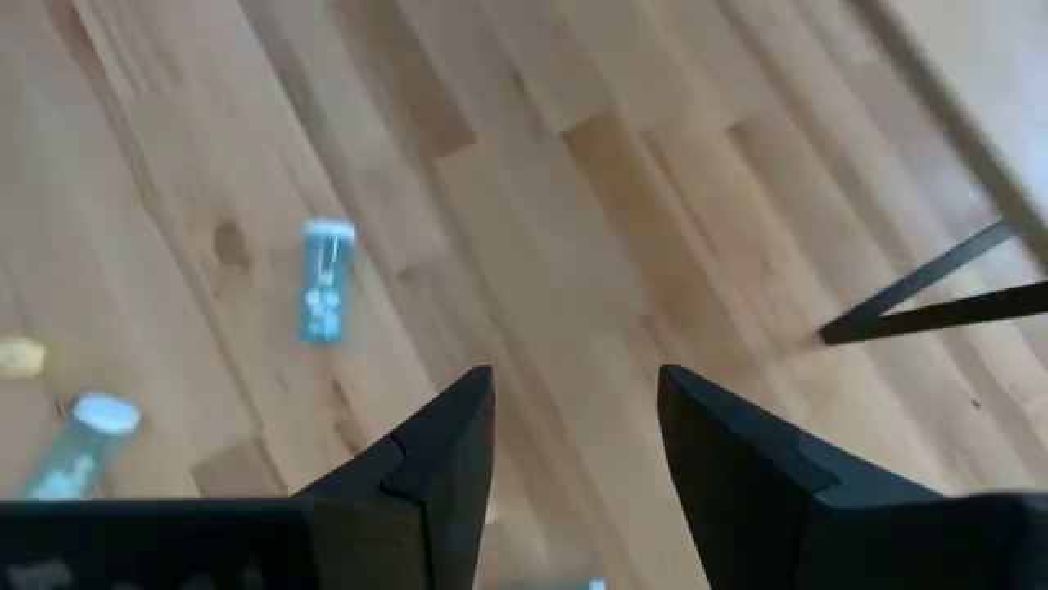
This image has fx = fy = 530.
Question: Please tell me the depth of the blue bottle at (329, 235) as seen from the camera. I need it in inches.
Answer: 11.5 in

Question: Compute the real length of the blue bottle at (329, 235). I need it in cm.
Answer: 6.8 cm

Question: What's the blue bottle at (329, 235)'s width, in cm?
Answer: 2.2 cm

